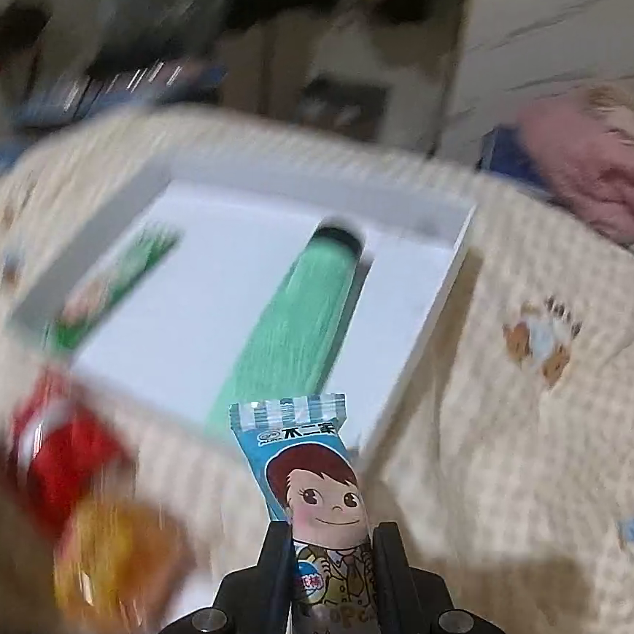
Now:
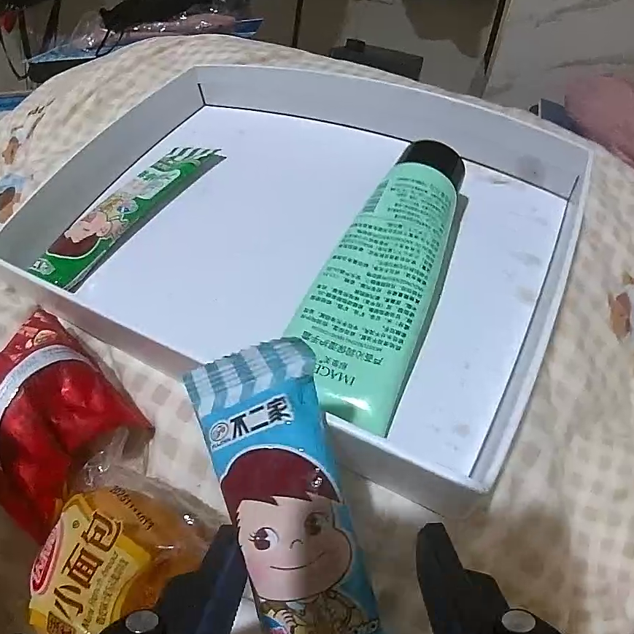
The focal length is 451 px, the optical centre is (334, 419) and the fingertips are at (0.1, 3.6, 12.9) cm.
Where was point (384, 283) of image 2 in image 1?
[293, 340]
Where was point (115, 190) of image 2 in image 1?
[101, 265]
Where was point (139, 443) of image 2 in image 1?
[128, 476]
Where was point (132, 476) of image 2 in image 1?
[122, 500]
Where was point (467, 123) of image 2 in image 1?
[371, 197]
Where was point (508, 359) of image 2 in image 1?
[390, 391]
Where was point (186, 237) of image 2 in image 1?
[157, 309]
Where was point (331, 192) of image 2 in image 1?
[259, 268]
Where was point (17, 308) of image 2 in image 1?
[31, 370]
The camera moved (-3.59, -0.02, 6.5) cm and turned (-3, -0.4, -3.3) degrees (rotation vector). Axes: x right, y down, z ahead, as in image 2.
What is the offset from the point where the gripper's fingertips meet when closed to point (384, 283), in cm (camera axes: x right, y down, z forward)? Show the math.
In image 1: (293, 340)
Lens distortion: small
With the camera's turn undone = (293, 340) rotated by (3, 0.4, 3.3) degrees = (301, 313)
Parallax in x = 301 - 384 = -83 px
Pixels from centre = 301 - 334 = -33 px
Depth = (focal length * move right - pixels from centre * move ahead) / parallax = (451 * (-3.59) - (-33) * 6.5) / (-83) = (-1619.09 - (-214.5)) / (-83) = -1404.59 / (-83) = 16.9 cm
Right of the camera: about 2.0 cm
Down from the camera: about -5.3 cm
From the fingertips = (right, down, depth) - fingertips = (2.0, -5.3, 16.9) - (0.1, 3.6, 12.9) = (1.9, -8.9, 4.0) cm
Would closing now pinch that exact spot? no
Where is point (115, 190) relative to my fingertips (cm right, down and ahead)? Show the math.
In image 1: (101, 265)
Lens distortion: too large to triangulate
Estimated depth: about 23.1 cm
Right of the camera: about -13.7 cm
Down from the camera: about -14.4 cm
From the fingertips = (right, down, depth) - fingertips = (-13.7, -14.4, 23.1) - (0.1, 3.6, 12.9) = (-13.8, -18.0, 10.2) cm
Would closing now pinch that exact spot? no
